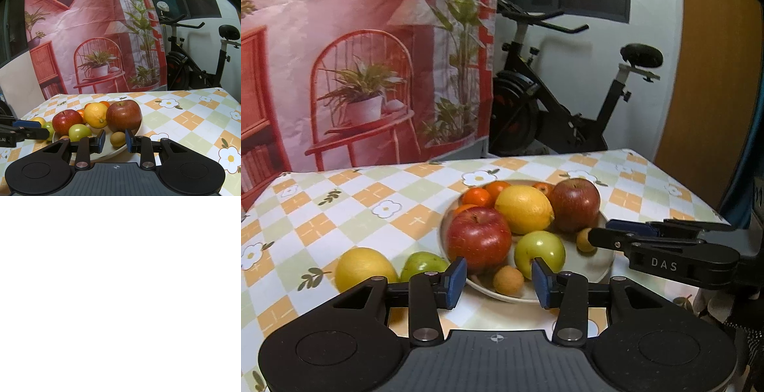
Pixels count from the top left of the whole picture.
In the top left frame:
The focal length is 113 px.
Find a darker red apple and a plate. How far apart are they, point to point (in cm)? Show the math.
Darker red apple: at (123, 115), depth ≈ 18.4 cm
Plate: at (106, 146), depth ≈ 19.1 cm
Offset in the image plane ≈ 6.5 cm
Depth offset = 19.1 − 18.4 = 0.7 cm
Total distance = √(offset in the image plane² + depth offset²) = √(6.5² + 0.7²) = 6.5 cm
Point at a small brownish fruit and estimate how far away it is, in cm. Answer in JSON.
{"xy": [118, 139], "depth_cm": 17.2}
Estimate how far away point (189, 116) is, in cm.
21.2
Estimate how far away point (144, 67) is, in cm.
102.1
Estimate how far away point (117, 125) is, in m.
0.189
